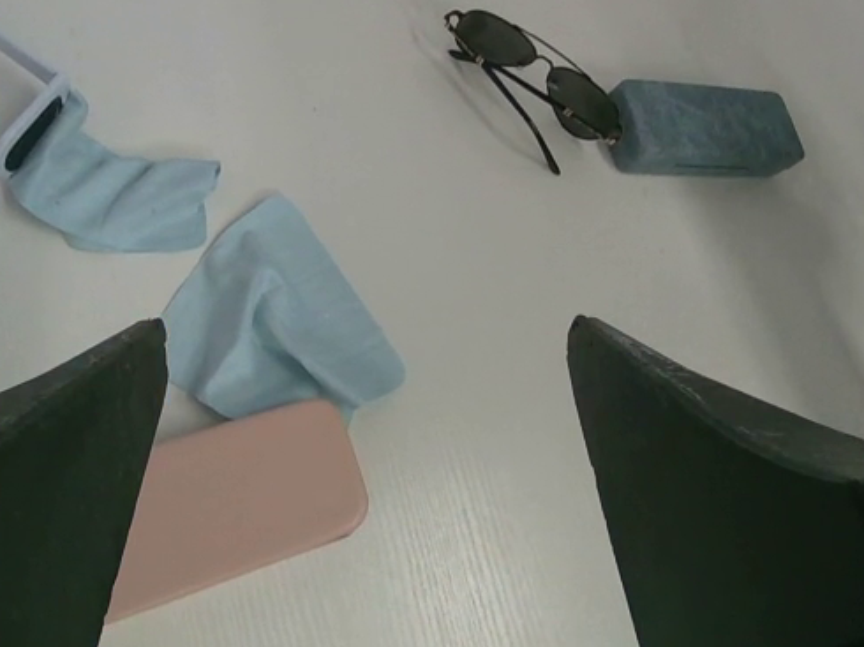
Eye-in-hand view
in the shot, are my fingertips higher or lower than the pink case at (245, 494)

Higher.

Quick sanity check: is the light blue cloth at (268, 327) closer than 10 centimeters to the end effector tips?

No.

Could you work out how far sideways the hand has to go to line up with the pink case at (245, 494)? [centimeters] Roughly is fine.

Left: 6 centimeters.

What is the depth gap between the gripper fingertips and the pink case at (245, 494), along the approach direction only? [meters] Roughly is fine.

Approximately 0.03 meters.

